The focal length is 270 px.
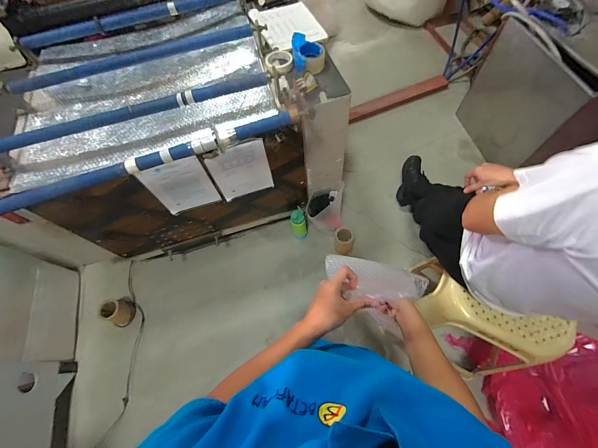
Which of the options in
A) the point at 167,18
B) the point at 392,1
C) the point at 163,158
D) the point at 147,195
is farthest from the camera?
the point at 392,1

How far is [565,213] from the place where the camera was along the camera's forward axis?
0.370 metres

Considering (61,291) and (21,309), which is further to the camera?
(61,291)

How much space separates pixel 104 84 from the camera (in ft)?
3.259

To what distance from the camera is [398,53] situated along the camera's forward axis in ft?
6.883

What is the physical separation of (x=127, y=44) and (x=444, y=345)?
187.2cm

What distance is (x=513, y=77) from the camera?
1.388 m

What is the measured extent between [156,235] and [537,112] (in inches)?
74.78

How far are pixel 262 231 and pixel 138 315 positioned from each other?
2.501ft

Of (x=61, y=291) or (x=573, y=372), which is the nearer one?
(x=573, y=372)

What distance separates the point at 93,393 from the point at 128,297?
43.7 cm

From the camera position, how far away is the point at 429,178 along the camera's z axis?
1.469 m

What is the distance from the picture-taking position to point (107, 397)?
4.065 feet

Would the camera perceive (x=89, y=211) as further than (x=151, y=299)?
No

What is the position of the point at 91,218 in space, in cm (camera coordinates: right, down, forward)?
(-81.7, -2.1, 107.0)

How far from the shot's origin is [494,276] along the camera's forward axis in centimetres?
59.3

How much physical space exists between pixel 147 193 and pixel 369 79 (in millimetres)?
1932

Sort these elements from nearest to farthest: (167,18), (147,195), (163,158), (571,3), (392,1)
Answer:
(163,158) → (147,195) → (167,18) → (571,3) → (392,1)

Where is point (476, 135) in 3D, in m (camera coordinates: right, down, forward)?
(1.111, -0.556, 1.696)

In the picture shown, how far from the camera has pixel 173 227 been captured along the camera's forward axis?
1254 millimetres

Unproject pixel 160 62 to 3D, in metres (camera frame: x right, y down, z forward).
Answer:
(-0.537, -0.626, 1.053)

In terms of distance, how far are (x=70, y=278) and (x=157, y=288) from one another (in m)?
0.456

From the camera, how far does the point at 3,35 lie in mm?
1113
